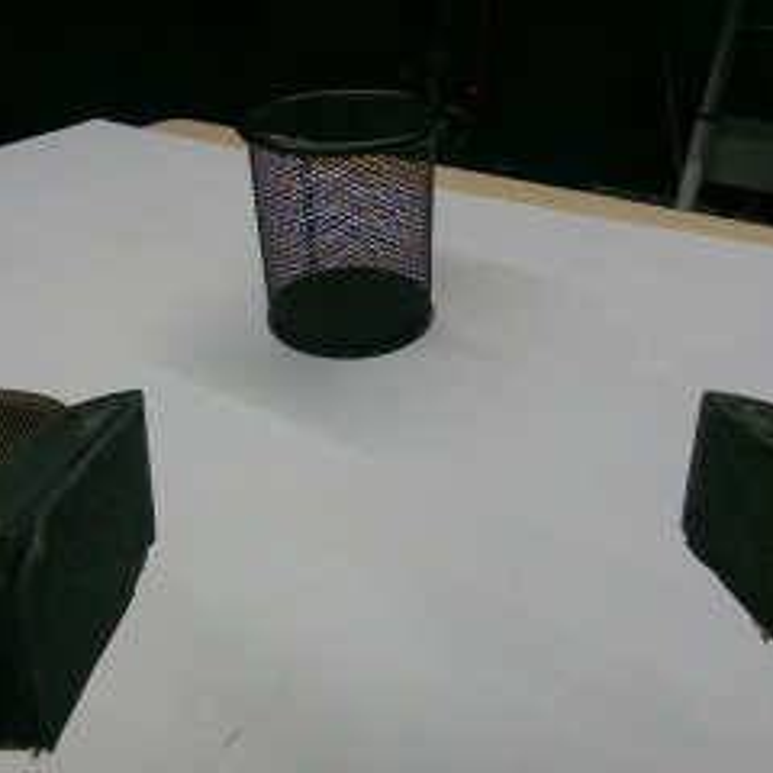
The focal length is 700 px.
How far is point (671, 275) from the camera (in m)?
0.381
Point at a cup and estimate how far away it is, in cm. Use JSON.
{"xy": [349, 227], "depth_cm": 28.7}
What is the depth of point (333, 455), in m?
0.272
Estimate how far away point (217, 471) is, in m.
0.266
